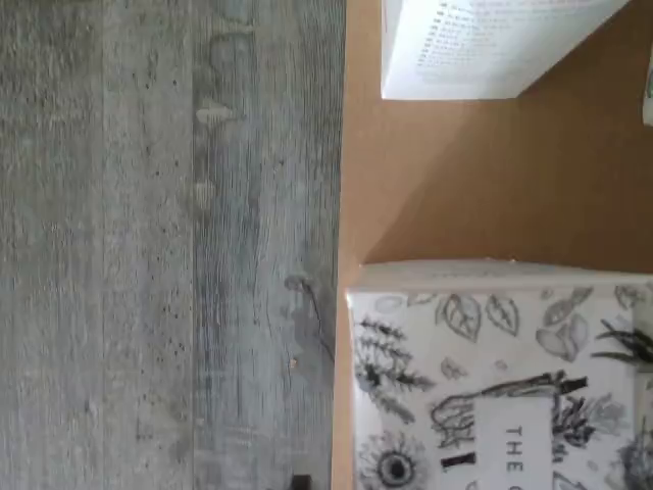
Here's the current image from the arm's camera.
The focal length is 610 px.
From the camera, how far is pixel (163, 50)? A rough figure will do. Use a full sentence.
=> Along the camera's viewing axis, pixel (163, 50) is 37cm out.
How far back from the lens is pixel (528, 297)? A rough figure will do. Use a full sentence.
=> The z-distance from the camera to pixel (528, 297) is 12cm.
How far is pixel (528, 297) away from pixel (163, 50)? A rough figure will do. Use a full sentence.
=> distance from pixel (528, 297) to pixel (163, 50) is roughly 32cm
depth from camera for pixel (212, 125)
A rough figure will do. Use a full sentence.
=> The picture puts pixel (212, 125) at a depth of 38cm.
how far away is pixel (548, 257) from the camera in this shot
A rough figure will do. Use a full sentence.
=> Seen from the camera, pixel (548, 257) lies at a depth of 30cm.
